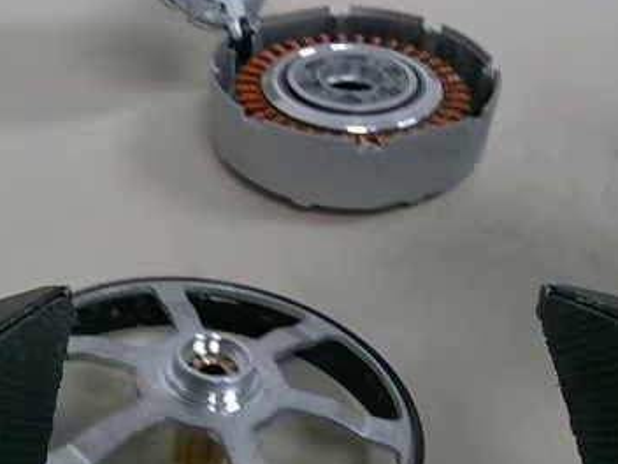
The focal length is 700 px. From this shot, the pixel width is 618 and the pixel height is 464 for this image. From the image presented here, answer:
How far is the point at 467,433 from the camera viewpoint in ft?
0.508

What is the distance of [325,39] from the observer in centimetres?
25.6

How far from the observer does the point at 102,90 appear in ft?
0.865

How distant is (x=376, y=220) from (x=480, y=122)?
1.67 inches

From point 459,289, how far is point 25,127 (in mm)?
158

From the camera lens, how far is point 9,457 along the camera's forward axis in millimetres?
74

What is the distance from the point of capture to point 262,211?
0.214 m

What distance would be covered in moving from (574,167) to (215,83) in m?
0.122

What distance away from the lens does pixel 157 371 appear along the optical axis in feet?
0.426

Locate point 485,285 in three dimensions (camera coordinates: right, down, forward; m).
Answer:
(0.048, 0.015, 0.194)

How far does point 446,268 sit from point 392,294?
0.066ft

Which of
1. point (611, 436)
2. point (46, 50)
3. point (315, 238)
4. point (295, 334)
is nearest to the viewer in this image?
point (611, 436)

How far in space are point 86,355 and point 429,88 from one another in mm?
144

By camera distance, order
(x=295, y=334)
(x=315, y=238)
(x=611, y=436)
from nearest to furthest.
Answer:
(x=611, y=436) < (x=295, y=334) < (x=315, y=238)

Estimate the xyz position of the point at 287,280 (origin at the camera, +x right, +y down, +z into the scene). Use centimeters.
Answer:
(-0.6, 1.3, 19.1)

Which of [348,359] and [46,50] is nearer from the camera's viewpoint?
[348,359]

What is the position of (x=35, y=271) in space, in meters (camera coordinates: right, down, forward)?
(-0.075, 0.011, 0.186)

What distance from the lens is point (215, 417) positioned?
0.123 m

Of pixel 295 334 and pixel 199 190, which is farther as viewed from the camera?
pixel 199 190

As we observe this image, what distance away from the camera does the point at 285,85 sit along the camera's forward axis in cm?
22.9

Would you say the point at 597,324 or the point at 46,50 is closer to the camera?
the point at 597,324

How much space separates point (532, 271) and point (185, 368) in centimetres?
11.3

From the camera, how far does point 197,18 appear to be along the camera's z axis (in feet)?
0.749
